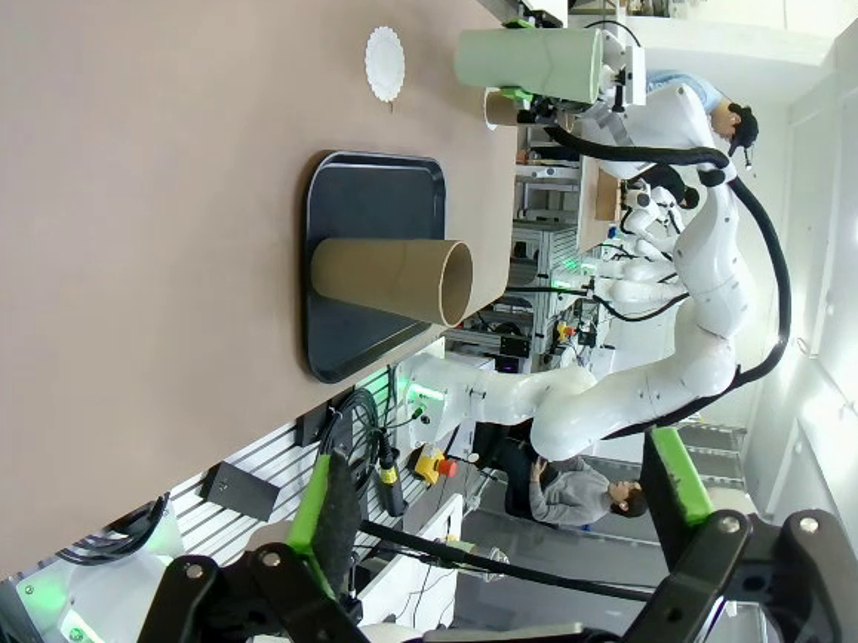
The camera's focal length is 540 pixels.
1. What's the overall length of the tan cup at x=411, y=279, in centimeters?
16.9 cm
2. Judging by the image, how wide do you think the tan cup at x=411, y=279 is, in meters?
0.070 m
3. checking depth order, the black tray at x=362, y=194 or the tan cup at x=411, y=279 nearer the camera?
the tan cup
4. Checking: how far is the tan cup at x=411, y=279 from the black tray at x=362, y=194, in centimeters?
18.2 cm
